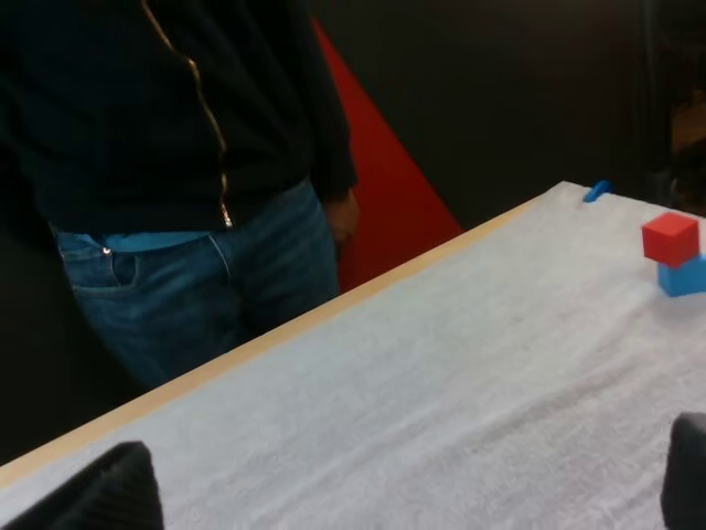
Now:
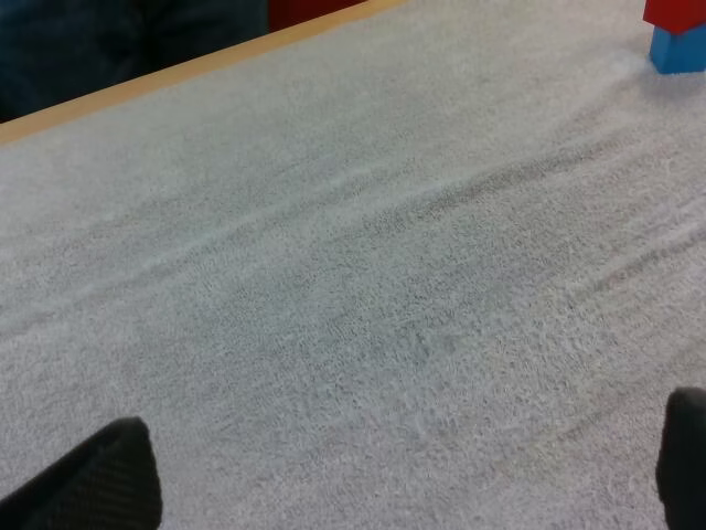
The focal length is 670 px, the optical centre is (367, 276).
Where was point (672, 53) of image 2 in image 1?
[674, 281]
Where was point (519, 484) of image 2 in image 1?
out of view
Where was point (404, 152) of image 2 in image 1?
[456, 393]
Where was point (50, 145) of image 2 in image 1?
[173, 414]
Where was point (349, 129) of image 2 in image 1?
[409, 376]
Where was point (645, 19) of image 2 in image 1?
[646, 255]
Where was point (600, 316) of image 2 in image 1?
out of view
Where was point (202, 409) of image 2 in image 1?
out of view
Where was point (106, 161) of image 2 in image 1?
[218, 424]
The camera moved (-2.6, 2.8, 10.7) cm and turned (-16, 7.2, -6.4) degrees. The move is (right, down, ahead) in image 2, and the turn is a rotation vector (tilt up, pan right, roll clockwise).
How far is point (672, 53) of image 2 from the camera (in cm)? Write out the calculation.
In image 1: (674, 281)
Lens distortion: small
Corrected for the turn = (674, 281) rotated by (16, -7.2, 6.4) degrees = (592, 124)
Shift in x = 592 - 672 = -80 px
Pixels from centre = 592 - 367 = 225 px
Depth = (focal length · move right - pixels from centre · move ahead) / shift = (670 · (-2.6) - 225 · 10.7) / (-80) = (-1742 - 2407.5) / (-80) = -4149.5 / (-80) = 51.9 cm
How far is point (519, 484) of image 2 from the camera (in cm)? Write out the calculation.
In image 1: out of view, so can't triangulate
Estimated depth ≈ 29.8 cm
